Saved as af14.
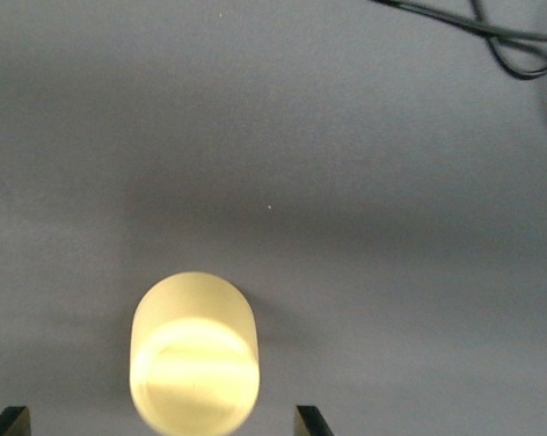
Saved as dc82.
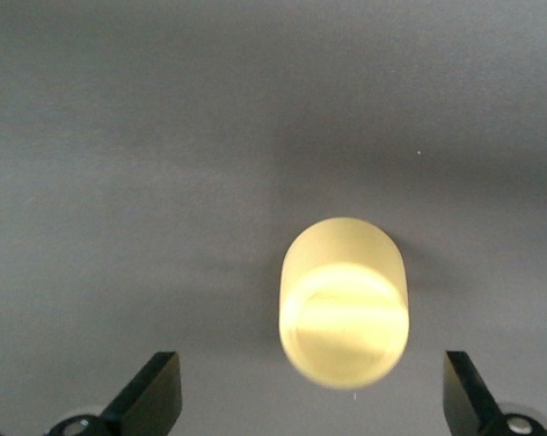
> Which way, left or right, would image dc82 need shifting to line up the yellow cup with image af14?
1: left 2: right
1: left
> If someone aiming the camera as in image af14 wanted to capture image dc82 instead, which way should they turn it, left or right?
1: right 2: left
2: left
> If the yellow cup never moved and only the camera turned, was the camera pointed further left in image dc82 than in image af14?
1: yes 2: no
1: yes
